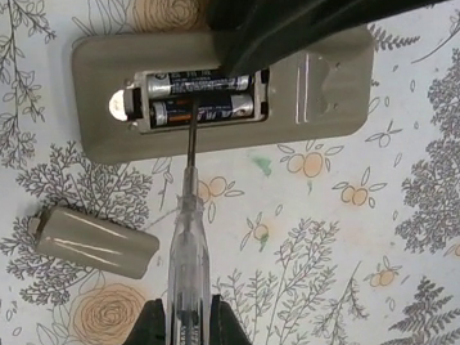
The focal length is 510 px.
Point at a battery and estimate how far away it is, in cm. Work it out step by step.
Pixel: (183, 83)
Opposite edges: (146, 87), (251, 78)
Size in pixels = √((251 - 146)² + (87 - 78)²) = 105 px
Real size ≈ 4.4 cm
Distance = focal length × real size / size in pixels = 510 × 4.4 / 105 = 21.4 cm
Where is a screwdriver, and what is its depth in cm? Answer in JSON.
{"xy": [188, 291], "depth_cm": 13.1}
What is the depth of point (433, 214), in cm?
29.1
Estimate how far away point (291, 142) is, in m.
0.246
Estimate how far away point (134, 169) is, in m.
0.229
